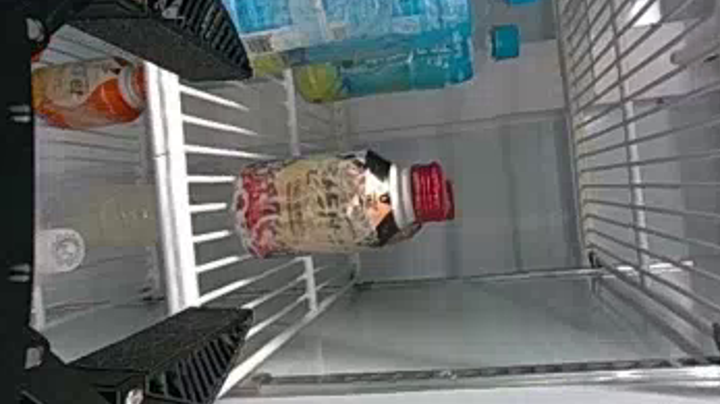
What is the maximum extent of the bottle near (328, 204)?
close to 13.4cm

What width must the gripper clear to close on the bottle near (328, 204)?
Best guess: 6.0cm.

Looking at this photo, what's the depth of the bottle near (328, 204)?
27.0cm from the camera.

